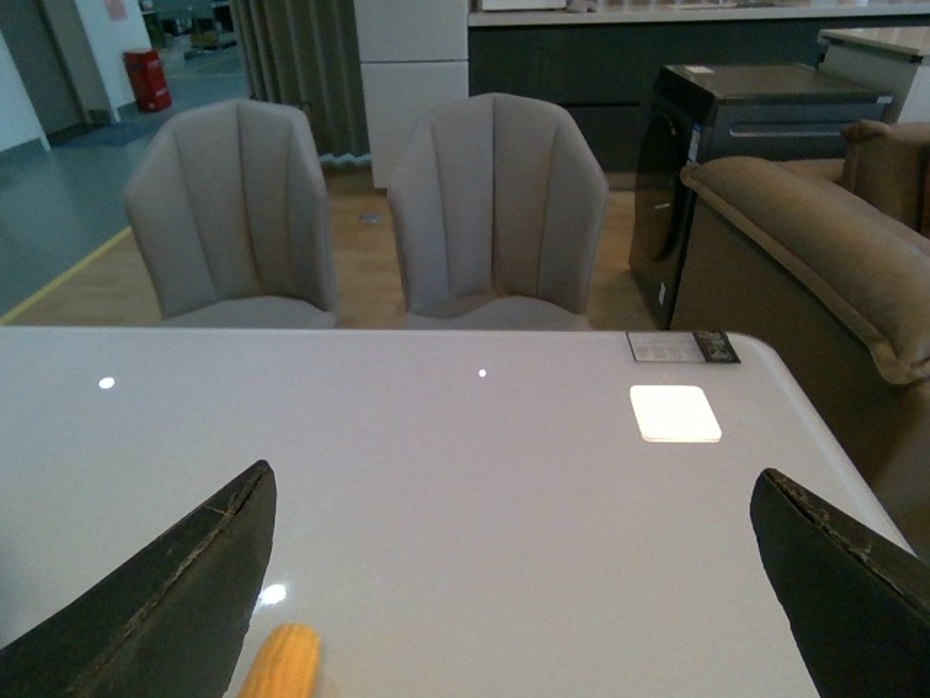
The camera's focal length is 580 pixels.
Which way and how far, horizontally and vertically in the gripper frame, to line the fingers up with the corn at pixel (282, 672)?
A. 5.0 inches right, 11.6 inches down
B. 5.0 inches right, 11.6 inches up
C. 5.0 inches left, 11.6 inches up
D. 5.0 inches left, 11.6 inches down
D

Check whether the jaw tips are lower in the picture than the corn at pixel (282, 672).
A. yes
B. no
B

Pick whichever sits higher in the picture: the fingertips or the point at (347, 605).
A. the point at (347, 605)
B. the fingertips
B

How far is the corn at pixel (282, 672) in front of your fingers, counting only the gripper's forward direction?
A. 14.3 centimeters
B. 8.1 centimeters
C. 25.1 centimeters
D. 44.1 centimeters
A

